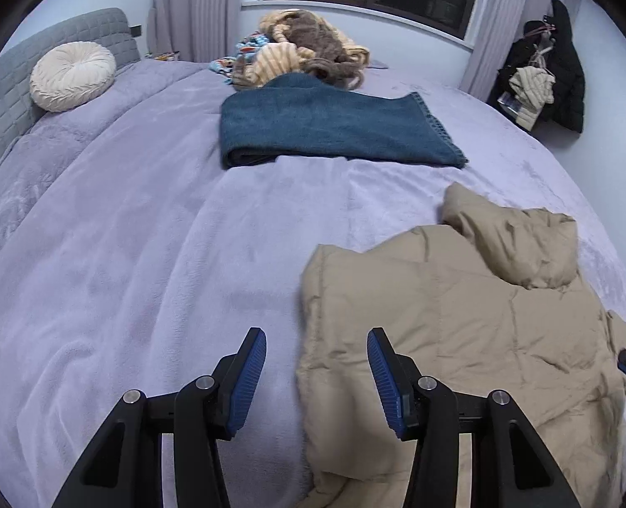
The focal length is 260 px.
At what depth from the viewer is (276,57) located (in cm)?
42.6

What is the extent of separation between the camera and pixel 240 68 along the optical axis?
1.638 feet

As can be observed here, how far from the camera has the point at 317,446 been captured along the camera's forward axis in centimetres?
11.6

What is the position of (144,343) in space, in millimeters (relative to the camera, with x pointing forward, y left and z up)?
(160, 132, -68)

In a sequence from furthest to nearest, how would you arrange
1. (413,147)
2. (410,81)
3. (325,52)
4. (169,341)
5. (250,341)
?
(410,81)
(325,52)
(413,147)
(169,341)
(250,341)

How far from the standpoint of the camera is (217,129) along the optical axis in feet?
1.181

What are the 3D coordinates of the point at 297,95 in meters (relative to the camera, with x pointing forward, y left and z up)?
(0.402, 0.028, 0.288)

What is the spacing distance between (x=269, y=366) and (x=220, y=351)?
3.8 centimetres

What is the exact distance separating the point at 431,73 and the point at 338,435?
6.145 feet

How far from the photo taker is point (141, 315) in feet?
0.572

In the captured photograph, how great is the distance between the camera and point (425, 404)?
0.064m

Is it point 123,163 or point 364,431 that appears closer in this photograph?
point 364,431

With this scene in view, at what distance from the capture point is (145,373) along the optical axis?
0.468 ft

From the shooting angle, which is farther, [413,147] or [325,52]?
[325,52]

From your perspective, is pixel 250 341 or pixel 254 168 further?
pixel 254 168

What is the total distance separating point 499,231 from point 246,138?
0.344m

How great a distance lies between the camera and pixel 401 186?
1.111 ft

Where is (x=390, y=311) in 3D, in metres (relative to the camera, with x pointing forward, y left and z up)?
(0.173, -0.055, -0.041)

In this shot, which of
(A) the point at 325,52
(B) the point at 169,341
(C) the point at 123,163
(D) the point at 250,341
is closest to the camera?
(D) the point at 250,341

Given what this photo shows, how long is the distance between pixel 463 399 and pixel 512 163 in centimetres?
73.6

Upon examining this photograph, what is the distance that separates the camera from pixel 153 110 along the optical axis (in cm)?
39.1

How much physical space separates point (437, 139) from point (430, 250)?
308 mm

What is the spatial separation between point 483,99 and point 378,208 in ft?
5.602
